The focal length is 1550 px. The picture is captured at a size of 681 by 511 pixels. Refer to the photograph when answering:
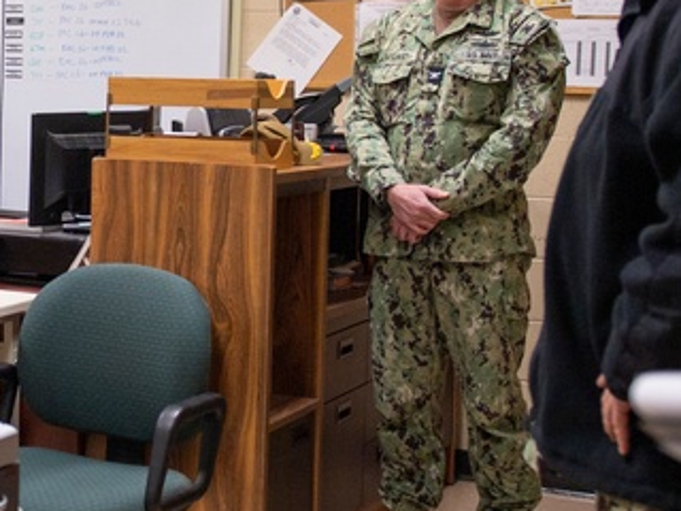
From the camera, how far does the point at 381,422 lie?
3.78m

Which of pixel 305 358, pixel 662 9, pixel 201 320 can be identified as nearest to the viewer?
pixel 662 9

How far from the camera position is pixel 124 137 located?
11.4 ft

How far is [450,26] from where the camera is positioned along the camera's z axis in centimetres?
368

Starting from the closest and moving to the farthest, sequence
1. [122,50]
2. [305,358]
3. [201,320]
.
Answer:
[201,320]
[305,358]
[122,50]

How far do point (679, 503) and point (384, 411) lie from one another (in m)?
1.88

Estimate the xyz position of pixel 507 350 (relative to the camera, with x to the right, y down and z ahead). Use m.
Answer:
(0.37, 0.21, 3.66)

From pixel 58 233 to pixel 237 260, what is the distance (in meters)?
0.75

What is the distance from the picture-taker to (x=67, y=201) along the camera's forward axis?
4.03 meters

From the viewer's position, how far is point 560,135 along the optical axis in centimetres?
474

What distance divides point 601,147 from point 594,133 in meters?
0.03

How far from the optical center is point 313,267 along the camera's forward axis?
3.72m

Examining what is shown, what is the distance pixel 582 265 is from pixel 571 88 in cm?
274

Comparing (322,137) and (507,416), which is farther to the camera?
(322,137)

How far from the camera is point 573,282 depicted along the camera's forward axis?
203 centimetres

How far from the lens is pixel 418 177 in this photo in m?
3.65

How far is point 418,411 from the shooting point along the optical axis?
12.3ft

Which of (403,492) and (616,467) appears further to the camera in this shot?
(403,492)

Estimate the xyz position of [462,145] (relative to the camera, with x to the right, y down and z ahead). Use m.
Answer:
(0.27, -0.25, 3.63)

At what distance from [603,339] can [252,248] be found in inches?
56.4

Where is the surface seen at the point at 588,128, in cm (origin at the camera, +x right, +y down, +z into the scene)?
(30, -16, 201)

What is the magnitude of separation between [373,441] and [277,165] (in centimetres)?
107

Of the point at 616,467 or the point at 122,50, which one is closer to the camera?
the point at 616,467
